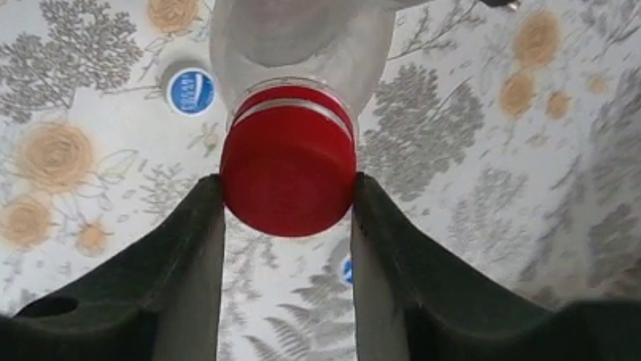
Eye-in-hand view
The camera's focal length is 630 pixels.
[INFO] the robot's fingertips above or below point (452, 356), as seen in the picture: above
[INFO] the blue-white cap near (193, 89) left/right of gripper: left
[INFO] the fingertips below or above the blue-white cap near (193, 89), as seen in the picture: below
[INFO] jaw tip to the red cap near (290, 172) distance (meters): 0.014
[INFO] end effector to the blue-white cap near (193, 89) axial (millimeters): 154
